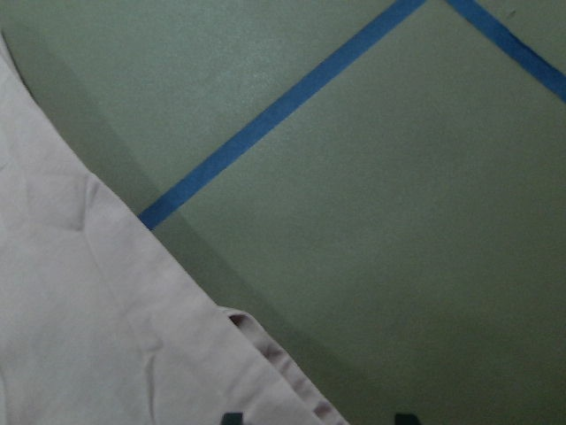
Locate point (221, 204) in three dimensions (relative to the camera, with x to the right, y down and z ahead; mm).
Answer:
(-29, -3, 187)

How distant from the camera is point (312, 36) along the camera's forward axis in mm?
201

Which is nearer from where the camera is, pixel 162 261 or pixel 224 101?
pixel 162 261

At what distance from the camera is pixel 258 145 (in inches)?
7.55

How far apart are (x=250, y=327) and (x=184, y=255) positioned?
0.044 metres

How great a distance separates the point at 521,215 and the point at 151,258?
0.159 meters

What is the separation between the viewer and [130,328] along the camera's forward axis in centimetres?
17.5

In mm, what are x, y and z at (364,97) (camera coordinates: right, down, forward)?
(38, -53, 191)

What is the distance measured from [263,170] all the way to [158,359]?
94mm

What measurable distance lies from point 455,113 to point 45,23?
0.719 feet

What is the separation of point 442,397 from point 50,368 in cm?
16.4

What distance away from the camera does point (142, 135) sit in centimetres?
20.0

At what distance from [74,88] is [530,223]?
225mm

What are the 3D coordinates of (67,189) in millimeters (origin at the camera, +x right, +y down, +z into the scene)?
(-102, -10, 193)

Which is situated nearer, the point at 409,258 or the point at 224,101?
the point at 409,258

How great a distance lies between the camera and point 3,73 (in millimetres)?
215

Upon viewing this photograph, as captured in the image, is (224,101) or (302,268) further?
(224,101)

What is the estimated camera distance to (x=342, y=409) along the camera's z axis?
163mm

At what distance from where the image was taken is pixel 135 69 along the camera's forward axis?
0.686ft

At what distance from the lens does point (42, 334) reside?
180 millimetres

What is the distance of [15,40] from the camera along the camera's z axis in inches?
8.76
